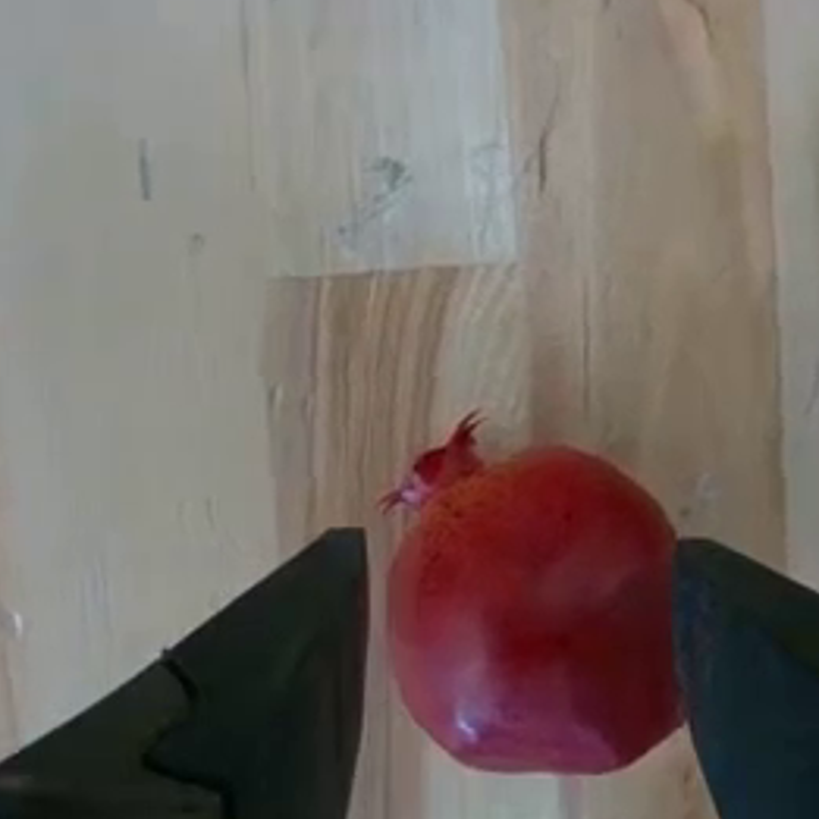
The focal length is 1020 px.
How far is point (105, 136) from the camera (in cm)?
16.0
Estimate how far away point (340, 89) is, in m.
0.161
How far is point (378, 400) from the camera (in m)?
0.167
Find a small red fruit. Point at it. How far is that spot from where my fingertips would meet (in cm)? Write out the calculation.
Where the fingertips would meet: at (523, 576), depth ≈ 11.0 cm
Small red fruit: at (528, 607), depth ≈ 13.2 cm
Ahead = object depth - fingertip depth = 13.2 - 11.0 = 2.2 cm
Right of the fingertips ≈ 0.3 cm
Down from the fingertips ≈ 0.8 cm
Total distance = √(ahead² + right² + down²) = √(2.2² + 0.3² + 0.8²) = 2.4 cm
